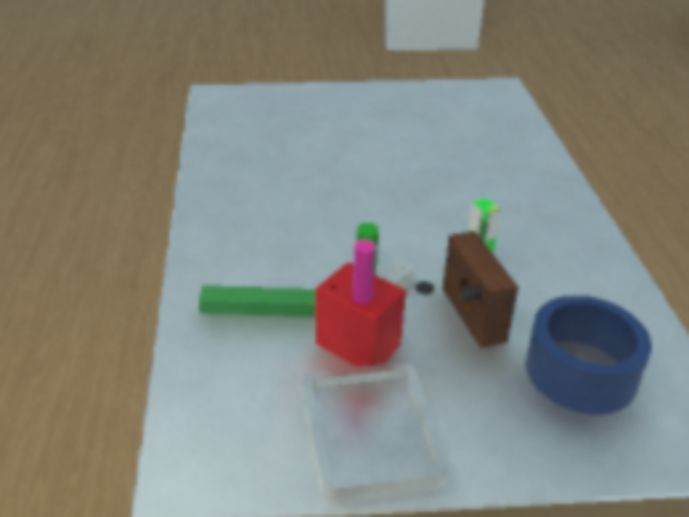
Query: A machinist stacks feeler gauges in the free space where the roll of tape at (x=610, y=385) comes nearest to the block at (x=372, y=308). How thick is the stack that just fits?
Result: ~0.113 m
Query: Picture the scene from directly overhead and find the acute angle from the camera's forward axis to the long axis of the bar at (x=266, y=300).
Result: ~89°
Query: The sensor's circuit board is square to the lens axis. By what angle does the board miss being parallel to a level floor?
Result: ~52°
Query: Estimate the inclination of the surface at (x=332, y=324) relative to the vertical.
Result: ~0°
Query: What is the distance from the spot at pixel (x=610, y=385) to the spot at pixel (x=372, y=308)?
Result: ~0.205 m
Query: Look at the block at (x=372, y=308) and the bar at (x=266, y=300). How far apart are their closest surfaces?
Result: ~0.018 m
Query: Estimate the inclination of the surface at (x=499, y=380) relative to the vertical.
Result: ~90°
